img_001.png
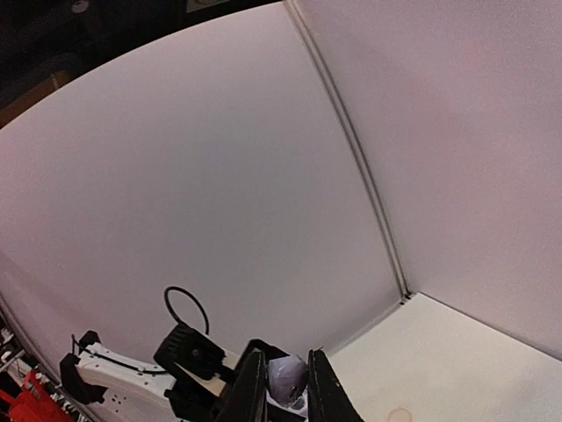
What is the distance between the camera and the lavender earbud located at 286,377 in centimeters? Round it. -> Approximately 8 cm
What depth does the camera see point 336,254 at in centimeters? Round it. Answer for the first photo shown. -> Approximately 81 cm
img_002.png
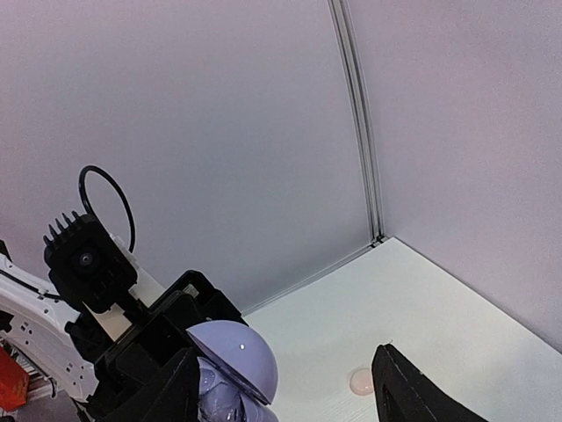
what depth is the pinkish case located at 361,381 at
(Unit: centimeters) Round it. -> Approximately 46 cm
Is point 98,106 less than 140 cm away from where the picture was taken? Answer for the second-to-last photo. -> Yes
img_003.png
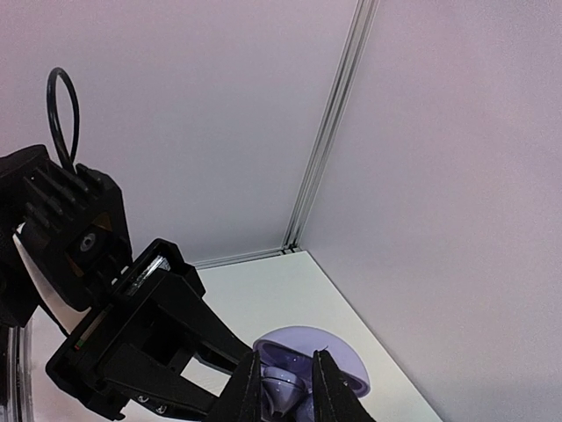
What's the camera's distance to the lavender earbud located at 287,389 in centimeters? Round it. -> Approximately 9 cm
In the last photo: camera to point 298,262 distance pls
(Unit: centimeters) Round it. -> Approximately 78 cm
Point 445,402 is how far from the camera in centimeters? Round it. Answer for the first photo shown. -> Approximately 47 cm
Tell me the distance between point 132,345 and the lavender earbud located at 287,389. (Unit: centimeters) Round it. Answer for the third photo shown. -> Approximately 7 cm
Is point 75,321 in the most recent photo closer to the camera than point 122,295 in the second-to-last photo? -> Yes
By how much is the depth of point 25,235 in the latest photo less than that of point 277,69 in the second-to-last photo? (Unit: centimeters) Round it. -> 52 cm
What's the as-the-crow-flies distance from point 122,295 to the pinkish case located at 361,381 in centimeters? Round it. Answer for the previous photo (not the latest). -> Approximately 46 cm
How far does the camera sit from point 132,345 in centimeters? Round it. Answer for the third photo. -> Approximately 11 cm
